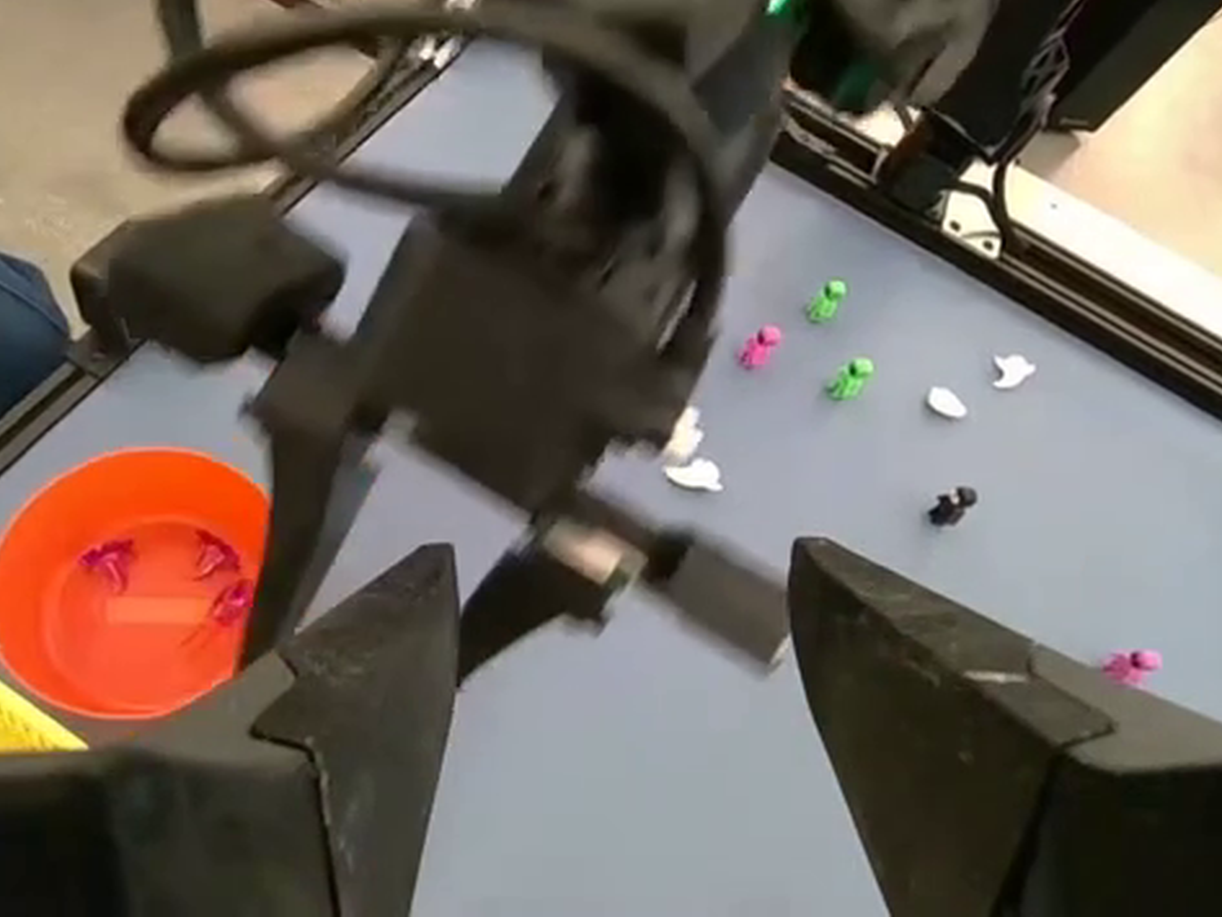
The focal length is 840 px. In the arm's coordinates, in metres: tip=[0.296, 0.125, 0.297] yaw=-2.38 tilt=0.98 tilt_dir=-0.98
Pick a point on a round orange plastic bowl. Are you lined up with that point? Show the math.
Round orange plastic bowl: at (114, 636)
Going straight down, the gripper lands at: (378, 887)
Offset right in the picture ≈ -0.127 m
Offset up in the picture ≈ 0.093 m
Picture right, in the arm's axes = (cos(yaw), sin(yaw)) = (cos(-2.38), sin(-2.38)) = (-0.724, -0.690)
Picture up, in the arm's axes = (-sin(yaw), cos(yaw)) = (0.690, -0.724)
Move = offset right × picture right + offset up × picture up = -0.127 × (-0.724, -0.690) + 0.093 × (0.690, -0.724) = (0.156, 0.020) m
Goal = tip + move = (0.296, 0.125) + (0.156, 0.020) = (0.452, 0.145) m
Length of the move = √(0.156² + 0.020²) = 0.157 m
Lined up (within 0.02 m)? 0.157 ≥ 0.02, so no
